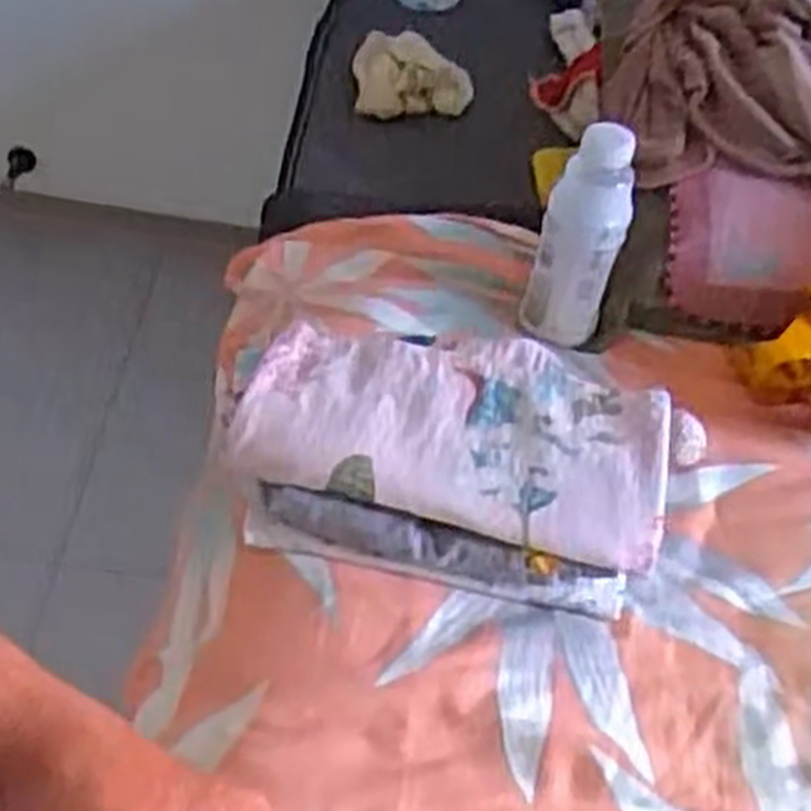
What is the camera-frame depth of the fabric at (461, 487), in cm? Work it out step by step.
Edges: (227, 404), (665, 503)
True size across the line of sight ≈ 31.3 cm
Apparent size = √((665 − 227)² + (503 − 404)²) = 449 px
Focal length ≈ 1170 px
Distance from the camera = focal length × true size ÷ apparent size = 1170 × 31.3 ÷ 449 = 81.6 cm
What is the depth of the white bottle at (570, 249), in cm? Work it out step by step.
Edges: (619, 124), (547, 343)
True size across the line of sight ≈ 18.6 cm
Apparent size = √((619 − 547)² + (343 − 124)²) = 231 px
Distance from the camera = focal length × true size ÷ apparent size = 1170 × 18.6 ÷ 231 = 94.2 cm
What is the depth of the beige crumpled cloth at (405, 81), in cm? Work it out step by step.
Edges: (352, 75), (470, 75)
True size across the line of sight ≈ 12.2 cm
Apparent size = 470 − 352 = 118 px
Distance from the camera = focal length × true size ÷ apparent size = 1170 × 12.2 ÷ 118 = 121.0 cm
